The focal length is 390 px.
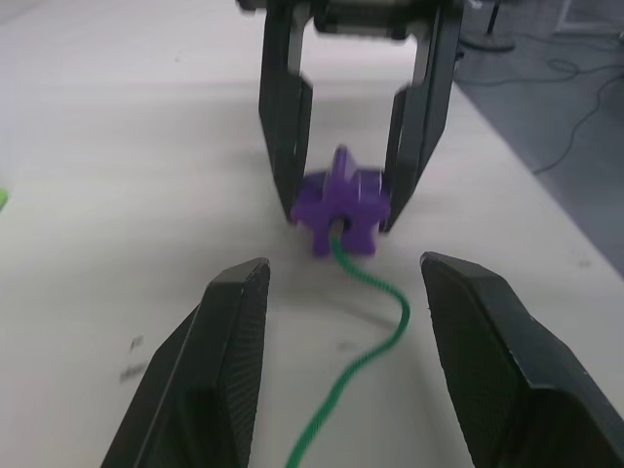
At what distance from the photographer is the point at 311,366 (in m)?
0.111

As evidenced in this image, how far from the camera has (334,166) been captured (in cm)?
12.9

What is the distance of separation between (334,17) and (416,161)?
0.062 m

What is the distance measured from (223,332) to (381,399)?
58 mm

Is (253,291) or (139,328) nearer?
(253,291)

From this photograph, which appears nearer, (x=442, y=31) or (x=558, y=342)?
(x=558, y=342)

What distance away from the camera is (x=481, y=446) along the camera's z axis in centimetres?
6.7

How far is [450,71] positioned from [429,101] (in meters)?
0.012

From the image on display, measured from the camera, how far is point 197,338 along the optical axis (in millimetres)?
63

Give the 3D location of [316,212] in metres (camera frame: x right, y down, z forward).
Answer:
(0.002, -0.007, 0.128)

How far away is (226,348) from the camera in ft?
0.201

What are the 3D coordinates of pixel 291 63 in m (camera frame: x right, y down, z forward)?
(-0.007, -0.057, 0.130)

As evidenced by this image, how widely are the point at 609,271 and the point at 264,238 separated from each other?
0.426 feet

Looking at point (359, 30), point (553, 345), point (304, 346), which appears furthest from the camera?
point (359, 30)

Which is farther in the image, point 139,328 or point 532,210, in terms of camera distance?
point 532,210

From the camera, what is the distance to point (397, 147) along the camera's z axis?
12.6cm

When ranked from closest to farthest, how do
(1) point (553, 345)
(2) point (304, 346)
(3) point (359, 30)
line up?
(1) point (553, 345), (2) point (304, 346), (3) point (359, 30)

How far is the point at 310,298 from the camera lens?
12.9cm

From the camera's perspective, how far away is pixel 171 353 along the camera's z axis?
0.065 meters

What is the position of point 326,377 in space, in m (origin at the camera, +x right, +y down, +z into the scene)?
(0.004, 0.041, 0.108)

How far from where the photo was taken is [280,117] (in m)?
0.128

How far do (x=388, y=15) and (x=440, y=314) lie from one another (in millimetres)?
107
